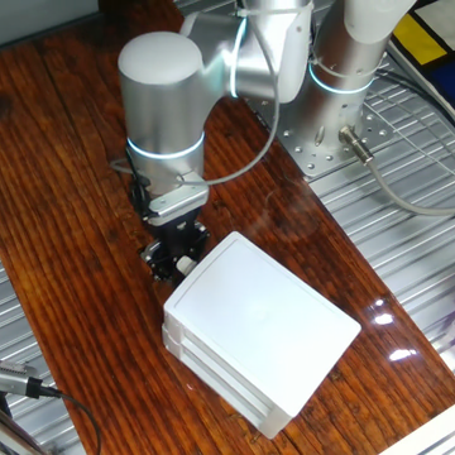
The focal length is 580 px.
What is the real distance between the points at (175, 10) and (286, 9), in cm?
13.8
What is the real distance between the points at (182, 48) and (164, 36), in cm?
2.3
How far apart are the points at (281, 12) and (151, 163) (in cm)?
24.0
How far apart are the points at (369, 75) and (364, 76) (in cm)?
1.5
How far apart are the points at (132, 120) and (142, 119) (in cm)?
2.0
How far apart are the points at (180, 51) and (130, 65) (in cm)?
5.8
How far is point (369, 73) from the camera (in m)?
1.053
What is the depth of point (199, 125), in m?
0.717
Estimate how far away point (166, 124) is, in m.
0.685
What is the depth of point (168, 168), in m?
0.739
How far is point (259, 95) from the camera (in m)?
0.755
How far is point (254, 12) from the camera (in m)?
0.702
